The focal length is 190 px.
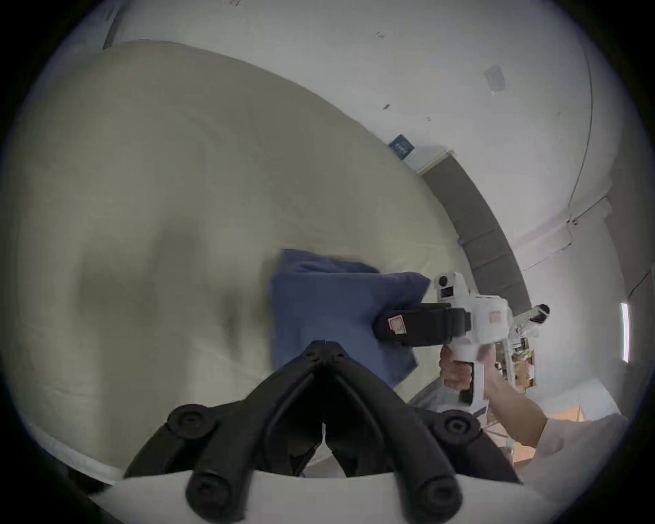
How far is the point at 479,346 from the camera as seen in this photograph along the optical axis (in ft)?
0.597

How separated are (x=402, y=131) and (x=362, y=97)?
351 mm

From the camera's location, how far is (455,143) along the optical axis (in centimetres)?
101.6

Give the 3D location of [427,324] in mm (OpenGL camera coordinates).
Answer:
(116, -73, -200)

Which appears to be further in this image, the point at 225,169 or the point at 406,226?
the point at 406,226

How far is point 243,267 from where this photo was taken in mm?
163

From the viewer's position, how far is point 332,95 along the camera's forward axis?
2.405 feet

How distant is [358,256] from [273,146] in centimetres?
21.2

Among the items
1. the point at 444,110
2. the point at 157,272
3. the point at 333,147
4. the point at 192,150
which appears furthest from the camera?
the point at 444,110

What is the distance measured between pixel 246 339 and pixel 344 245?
0.547ft

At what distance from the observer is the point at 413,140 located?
1.019 meters

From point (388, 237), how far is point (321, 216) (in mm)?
152

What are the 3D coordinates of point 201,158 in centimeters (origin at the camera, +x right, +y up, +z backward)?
(-14.8, 12.3, -17.3)

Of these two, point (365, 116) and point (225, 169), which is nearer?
point (225, 169)

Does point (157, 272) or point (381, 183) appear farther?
point (381, 183)

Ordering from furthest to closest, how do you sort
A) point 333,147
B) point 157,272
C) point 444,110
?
point 444,110 → point 333,147 → point 157,272

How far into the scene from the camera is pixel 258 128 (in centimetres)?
25.8

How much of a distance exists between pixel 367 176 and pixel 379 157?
25.8cm

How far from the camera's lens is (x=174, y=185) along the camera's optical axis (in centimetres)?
14.3

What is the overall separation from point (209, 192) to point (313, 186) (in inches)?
5.86

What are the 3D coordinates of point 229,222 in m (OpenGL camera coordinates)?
(-0.096, 0.039, -0.169)

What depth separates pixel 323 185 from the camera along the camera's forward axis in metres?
0.286

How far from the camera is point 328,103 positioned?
642mm
